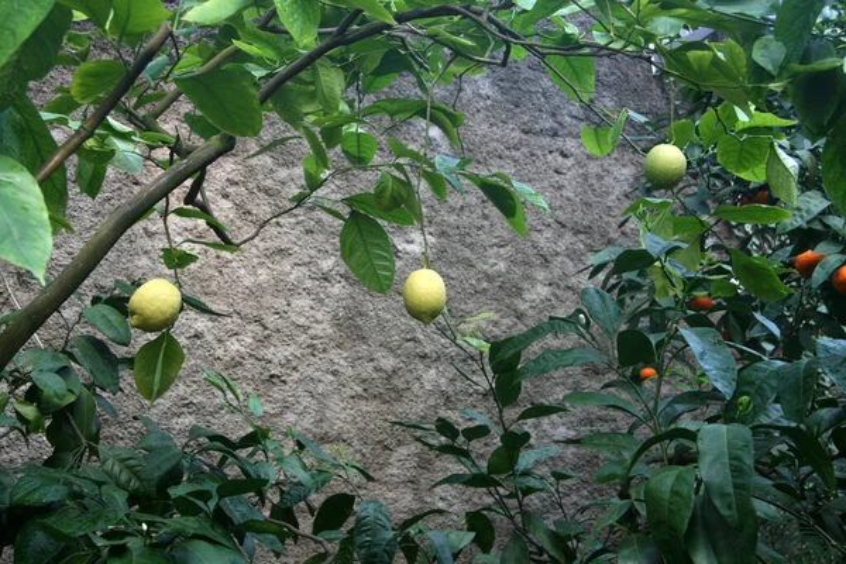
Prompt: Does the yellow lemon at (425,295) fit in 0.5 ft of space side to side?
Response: yes

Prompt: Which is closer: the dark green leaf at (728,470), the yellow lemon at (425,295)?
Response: dark green leaf

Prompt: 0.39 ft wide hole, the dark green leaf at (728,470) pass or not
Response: yes

